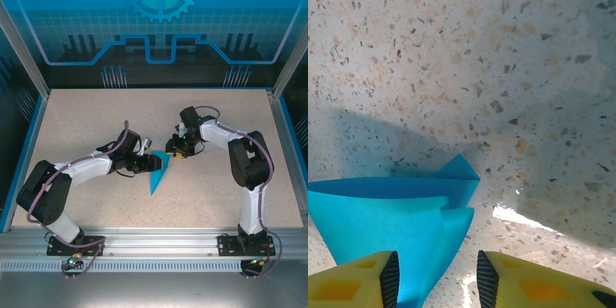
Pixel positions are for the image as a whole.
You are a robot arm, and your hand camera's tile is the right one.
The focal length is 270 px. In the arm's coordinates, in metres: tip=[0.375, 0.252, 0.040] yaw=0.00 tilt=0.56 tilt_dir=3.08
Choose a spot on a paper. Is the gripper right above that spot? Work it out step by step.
Paper: at (392, 217)
Where the gripper would land: (470, 224)
Offset right in the picture ≈ -0.027 m
Offset up in the picture ≈ 0.004 m
Picture right, in the arm's axes = (cos(yaw), sin(yaw)) = (cos(0.00), sin(0.00)) = (1.000, 0.000)
Picture up, in the arm's axes = (-sin(yaw), cos(yaw)) = (0.000, 1.000)
Move = offset right × picture right + offset up × picture up = -0.027 × (1.000, 0.000) + 0.004 × (0.000, 1.000) = (-0.027, 0.004) m
New position = tip + move = (0.375, 0.252) + (-0.027, 0.004) = (0.348, 0.256) m
Length of the move = √((-0.027)² + 0.004²) = 0.027 m
Lined up (within 0.02 m)? 0.027 ≥ 0.02, so no
